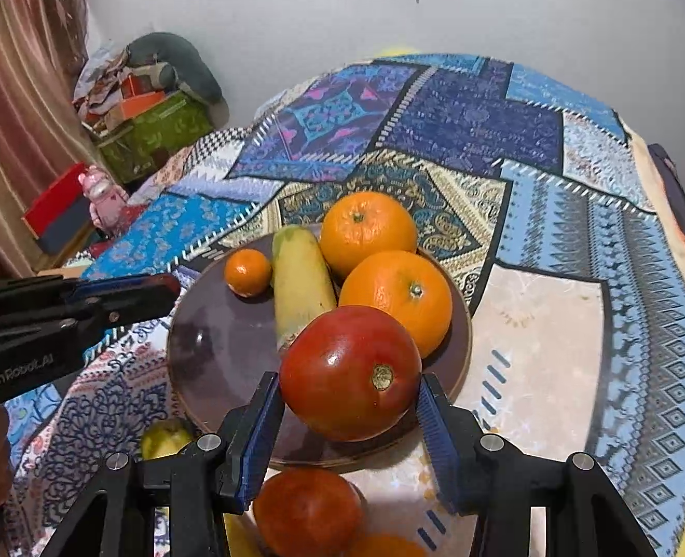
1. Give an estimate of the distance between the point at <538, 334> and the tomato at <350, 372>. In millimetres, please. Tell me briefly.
Somewhere around 139 mm.
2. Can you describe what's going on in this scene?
A black gripper is holding a shiny red tomato above a dark plate with orange citrus fruits and a yellowish, elongated piece of produce. More produce lies in front of the plate, and everything rests on a colourful patchwork-patterned cloth. Behind it are a plain pale wall, a curtain and a green container piled with assorted things.
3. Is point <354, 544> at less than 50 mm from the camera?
no
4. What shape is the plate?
The plate is round.
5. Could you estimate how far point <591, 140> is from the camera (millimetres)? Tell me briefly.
I'd estimate 280 mm.
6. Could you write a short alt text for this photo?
A robotic gripper holds a red tomato over a plate of fruit on a patchwork-patterned cloth.
